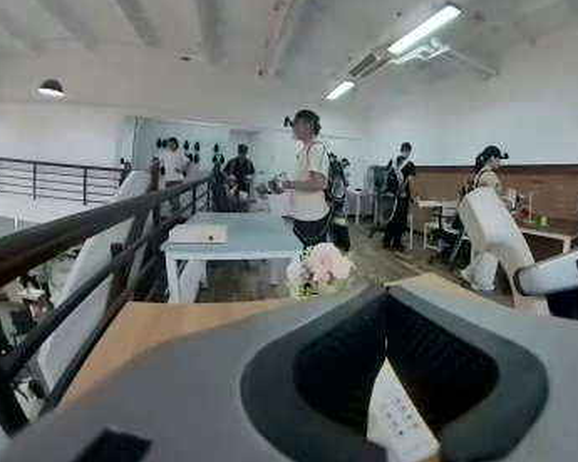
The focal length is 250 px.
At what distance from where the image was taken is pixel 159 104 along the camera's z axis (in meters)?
5.499

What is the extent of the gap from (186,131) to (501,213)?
708.1 cm

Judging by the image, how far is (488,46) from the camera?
2055 millimetres

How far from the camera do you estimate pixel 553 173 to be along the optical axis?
1.842 m

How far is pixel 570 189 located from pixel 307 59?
16.241 ft

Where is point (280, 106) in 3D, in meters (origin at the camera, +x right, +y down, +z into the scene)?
(-0.330, -2.913, 5.695)

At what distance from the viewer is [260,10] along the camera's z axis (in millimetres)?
3046

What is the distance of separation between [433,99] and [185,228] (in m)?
4.306

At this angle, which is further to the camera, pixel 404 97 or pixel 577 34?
pixel 404 97

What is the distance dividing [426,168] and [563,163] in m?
2.476

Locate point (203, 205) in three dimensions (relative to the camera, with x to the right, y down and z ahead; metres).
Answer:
(-1.396, -0.384, 4.308)

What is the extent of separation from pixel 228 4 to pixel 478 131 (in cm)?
434.7

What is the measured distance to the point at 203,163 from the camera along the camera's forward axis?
6.558 m

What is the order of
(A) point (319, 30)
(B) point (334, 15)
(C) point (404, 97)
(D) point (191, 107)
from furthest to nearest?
(D) point (191, 107)
(C) point (404, 97)
(A) point (319, 30)
(B) point (334, 15)

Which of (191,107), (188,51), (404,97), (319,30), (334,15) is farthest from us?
(191,107)

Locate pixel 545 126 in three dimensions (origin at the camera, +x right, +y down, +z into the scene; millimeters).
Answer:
(2943, -1100, 1776)

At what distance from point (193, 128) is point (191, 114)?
1.747 ft

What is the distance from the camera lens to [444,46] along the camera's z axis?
77.18 inches

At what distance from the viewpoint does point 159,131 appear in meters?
6.158

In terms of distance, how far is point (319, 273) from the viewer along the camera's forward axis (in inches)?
21.34

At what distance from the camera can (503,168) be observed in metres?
2.523

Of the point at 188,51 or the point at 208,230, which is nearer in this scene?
the point at 208,230

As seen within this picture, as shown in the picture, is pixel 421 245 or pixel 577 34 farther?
pixel 421 245
